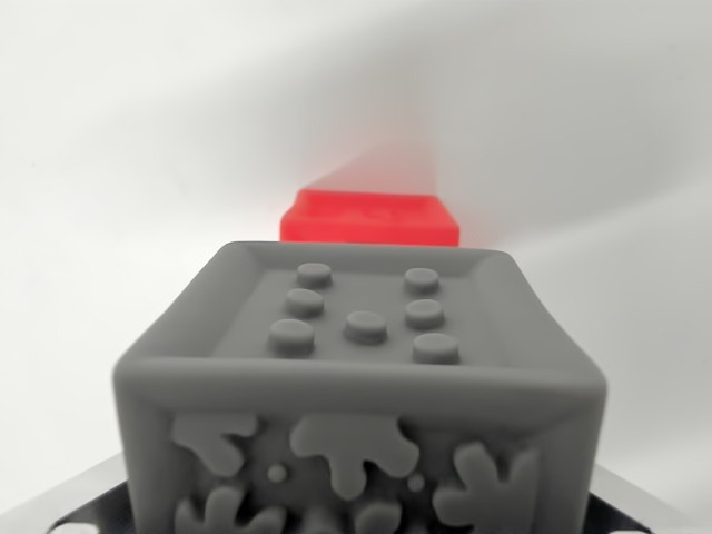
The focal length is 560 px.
Which sits further from the lens, the surface at (501, 482) or the surface at (496, 80)?
A: the surface at (496, 80)
B: the surface at (501, 482)
A
Which sits further from the lens, the surface at (609, 453) or the surface at (660, 181)?
A: the surface at (609, 453)
B: the surface at (660, 181)
A
Along the viewing direction, how far away is the surface at (465, 243)?
A: 13.5 centimetres
B: 22.0 centimetres
B
So how far is the surface at (660, 181) from the surface at (117, 57)?
A: 43.0 centimetres
B: 20.4 centimetres
B
how far is the surface at (609, 453) from the surface at (664, 120) in real life
A: 5.7 centimetres
B: 3.7 centimetres
C: 9.0 centimetres
D: 14.0 centimetres
D
Distance of the surface at (664, 120) from the lens?
A: 9.4 centimetres
B: 20.6 centimetres
B
Not the pixel distance, the real one: how far is the surface at (496, 80) from the surface at (501, 482)?
A: 48.8 centimetres
B: 84.4 centimetres
C: 16.3 centimetres
D: 28.3 centimetres
C
What is the depth value of the surface at (117, 57)?
A: 20.3 centimetres
B: 31.4 centimetres
A
